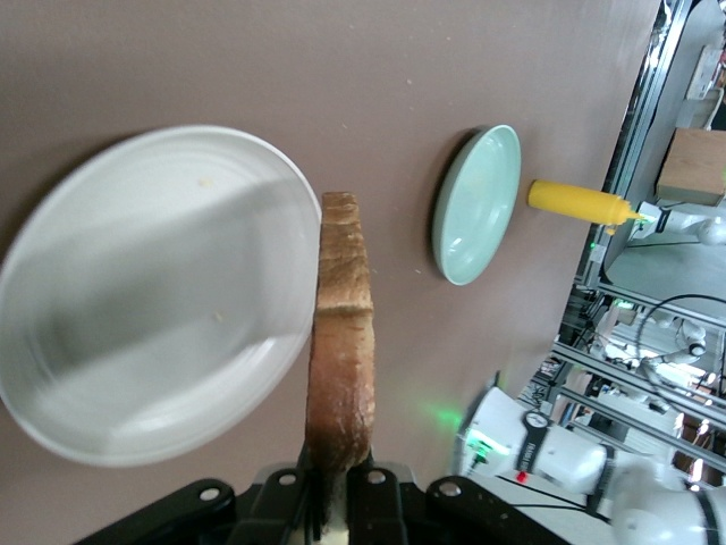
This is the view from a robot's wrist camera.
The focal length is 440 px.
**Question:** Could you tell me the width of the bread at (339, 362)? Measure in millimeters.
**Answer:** 18 mm

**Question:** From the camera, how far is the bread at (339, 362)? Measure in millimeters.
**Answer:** 124 mm

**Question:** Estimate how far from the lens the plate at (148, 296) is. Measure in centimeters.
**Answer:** 25 cm

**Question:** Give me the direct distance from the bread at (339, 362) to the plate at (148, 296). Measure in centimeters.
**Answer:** 17 cm

